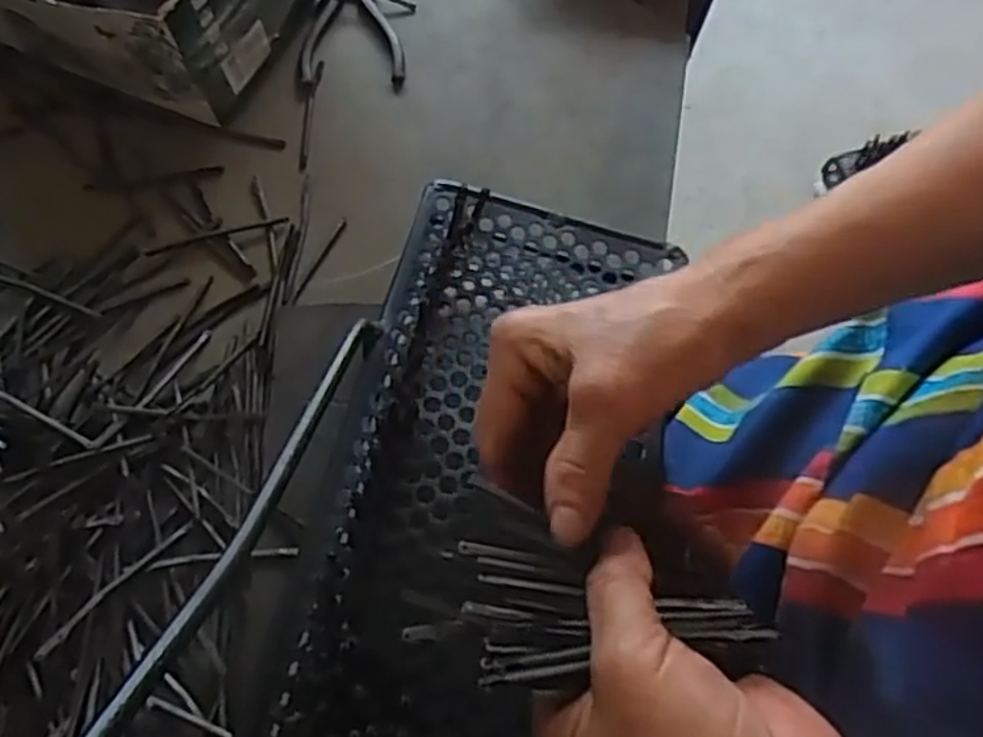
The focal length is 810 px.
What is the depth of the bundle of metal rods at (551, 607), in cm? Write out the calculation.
Endpoints: (440, 621), (760, 666)
Real span ≈ 11.7 cm
Span in pixels = √((760 − 440)² + (666 − 621)²) = 323 px
Depth = focal length × real span / span in pixels = 810 × 11.7 / 323 = 29.3 cm
